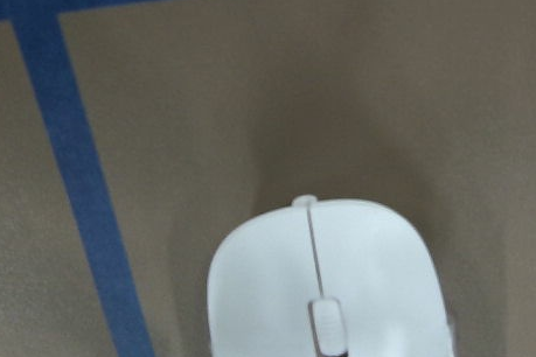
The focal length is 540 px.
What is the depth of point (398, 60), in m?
0.127
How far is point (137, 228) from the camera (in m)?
0.138
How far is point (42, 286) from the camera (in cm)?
14.2
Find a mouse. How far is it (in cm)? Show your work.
Position in the image: (328, 320)
Edge pixels: (208, 305), (444, 305)
Apparent size = 444 - 208 = 236 px
Actual size ~ 5.6 cm
Distance from the camera = focal length * actual size / apparent size = 540 * 5.6 / 236 = 12.8 cm
